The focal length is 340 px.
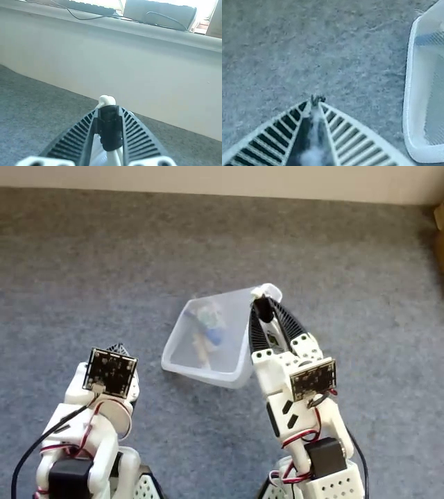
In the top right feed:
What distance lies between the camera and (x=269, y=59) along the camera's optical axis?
0.336m

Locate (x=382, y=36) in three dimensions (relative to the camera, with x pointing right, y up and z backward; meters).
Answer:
(0.046, 0.044, -0.317)

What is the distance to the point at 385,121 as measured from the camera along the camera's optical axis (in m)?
0.269

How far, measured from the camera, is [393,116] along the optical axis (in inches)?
10.60

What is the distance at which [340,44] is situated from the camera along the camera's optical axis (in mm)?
324

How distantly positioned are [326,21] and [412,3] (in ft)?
0.287

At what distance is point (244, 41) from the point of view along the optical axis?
359 mm

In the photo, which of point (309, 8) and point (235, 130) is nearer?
point (235, 130)

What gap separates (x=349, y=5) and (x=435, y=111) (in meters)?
0.148

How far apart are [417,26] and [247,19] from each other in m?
0.190

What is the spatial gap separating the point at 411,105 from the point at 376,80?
0.129ft

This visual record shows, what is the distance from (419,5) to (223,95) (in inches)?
8.17

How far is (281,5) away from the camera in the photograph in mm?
379

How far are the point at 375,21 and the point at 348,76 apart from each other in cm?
6.8

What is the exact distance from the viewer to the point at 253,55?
13.58 inches

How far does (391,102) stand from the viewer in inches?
10.89

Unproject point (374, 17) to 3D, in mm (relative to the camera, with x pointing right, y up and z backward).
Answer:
(41, 65, -333)

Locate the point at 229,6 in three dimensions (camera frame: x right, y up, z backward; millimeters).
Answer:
(-124, 92, -400)

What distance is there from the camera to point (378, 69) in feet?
0.975
